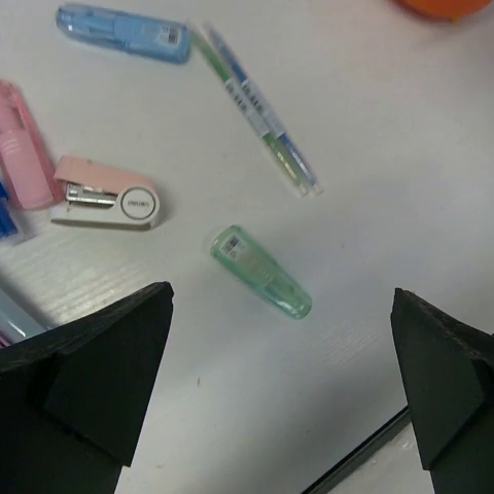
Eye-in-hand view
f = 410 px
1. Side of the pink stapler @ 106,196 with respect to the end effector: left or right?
Relative to the end effector, the pink stapler @ 106,196 falls on the left.
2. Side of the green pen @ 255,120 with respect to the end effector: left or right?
Relative to the end effector, the green pen @ 255,120 falls on the left.
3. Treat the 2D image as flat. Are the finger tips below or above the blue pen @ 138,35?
In the 2D image, the finger tips are below the blue pen @ 138,35.
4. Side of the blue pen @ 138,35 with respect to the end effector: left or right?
Relative to the end effector, the blue pen @ 138,35 falls on the left.
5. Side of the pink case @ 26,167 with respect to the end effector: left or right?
Relative to the end effector, the pink case @ 26,167 falls on the left.
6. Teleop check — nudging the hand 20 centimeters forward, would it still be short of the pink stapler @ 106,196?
No
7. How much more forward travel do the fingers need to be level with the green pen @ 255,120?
The green pen @ 255,120 lies ahead of the gripper tips, along the gripper axis, by 18.7 centimeters.
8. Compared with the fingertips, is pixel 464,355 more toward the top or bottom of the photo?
Pixel 464,355 is nearer the bottom of the photo than the fingertips.
